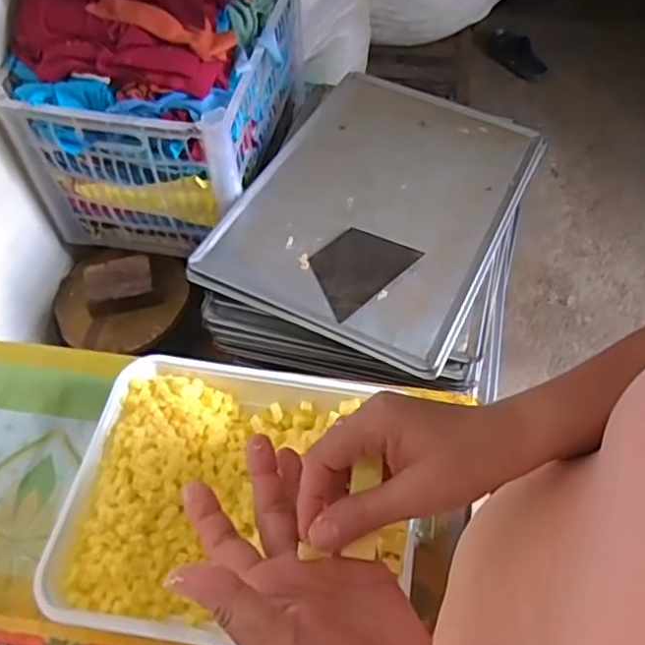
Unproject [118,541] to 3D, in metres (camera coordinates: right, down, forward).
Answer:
(-0.166, 0.179, 0.548)

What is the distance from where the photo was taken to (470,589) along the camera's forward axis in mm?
352

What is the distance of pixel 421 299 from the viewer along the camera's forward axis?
2.389ft

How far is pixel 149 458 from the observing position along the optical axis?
0.572 meters

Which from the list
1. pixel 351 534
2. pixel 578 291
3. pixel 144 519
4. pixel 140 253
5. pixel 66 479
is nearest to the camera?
pixel 351 534

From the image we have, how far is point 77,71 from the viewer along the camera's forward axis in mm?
710

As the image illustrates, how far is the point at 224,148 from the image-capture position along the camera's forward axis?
74.7cm

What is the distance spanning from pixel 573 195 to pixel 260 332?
1362mm

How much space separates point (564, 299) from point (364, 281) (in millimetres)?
1026

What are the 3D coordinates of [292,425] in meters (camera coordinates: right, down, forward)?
(-0.027, 0.099, 0.624)

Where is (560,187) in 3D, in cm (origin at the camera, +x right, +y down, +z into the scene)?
(72.6, -41.2, 178.3)

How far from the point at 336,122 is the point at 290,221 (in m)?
0.211

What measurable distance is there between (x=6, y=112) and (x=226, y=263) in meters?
0.315

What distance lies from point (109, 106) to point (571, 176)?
1498 mm

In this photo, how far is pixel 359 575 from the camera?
1.085 feet

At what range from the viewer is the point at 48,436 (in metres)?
0.651

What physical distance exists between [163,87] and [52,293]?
398mm

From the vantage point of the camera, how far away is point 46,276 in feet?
3.085

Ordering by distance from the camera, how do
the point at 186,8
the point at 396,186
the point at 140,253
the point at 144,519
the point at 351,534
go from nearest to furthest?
1. the point at 351,534
2. the point at 144,519
3. the point at 186,8
4. the point at 396,186
5. the point at 140,253

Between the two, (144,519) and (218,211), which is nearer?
(144,519)

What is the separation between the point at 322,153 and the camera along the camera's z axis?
0.866 metres

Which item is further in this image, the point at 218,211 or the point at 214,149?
the point at 218,211

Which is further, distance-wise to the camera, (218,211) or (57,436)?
(218,211)
